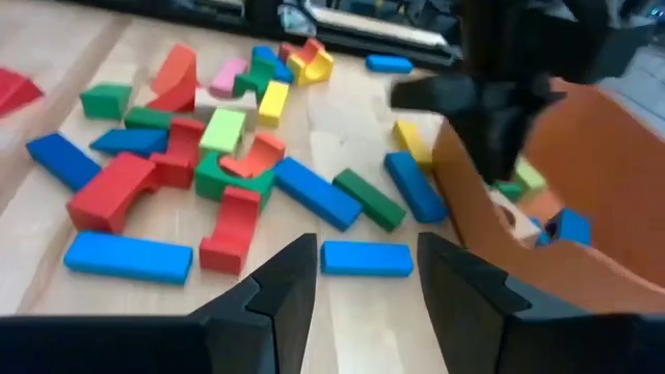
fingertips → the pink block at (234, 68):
0.366 m
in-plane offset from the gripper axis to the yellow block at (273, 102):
left 0.080 m, then up 0.014 m
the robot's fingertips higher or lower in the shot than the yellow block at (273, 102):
lower
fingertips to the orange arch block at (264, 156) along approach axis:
0.203 m
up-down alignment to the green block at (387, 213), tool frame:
down 0.073 m
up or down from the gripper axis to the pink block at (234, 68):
up
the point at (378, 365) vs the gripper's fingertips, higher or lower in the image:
lower
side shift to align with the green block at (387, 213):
right 0.037 m
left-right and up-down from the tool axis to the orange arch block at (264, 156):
left 0.076 m, then down 0.025 m
